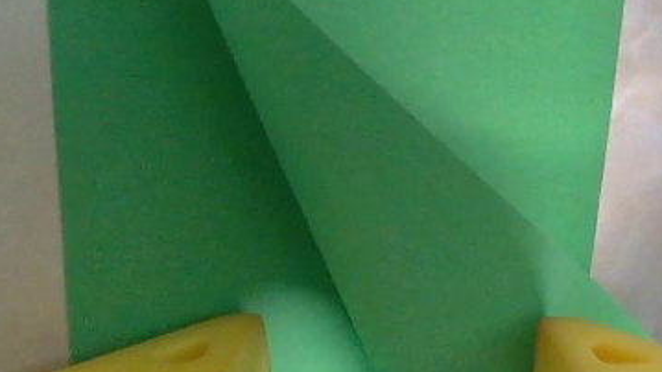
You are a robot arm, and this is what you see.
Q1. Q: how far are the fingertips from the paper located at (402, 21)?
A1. about 4.4cm

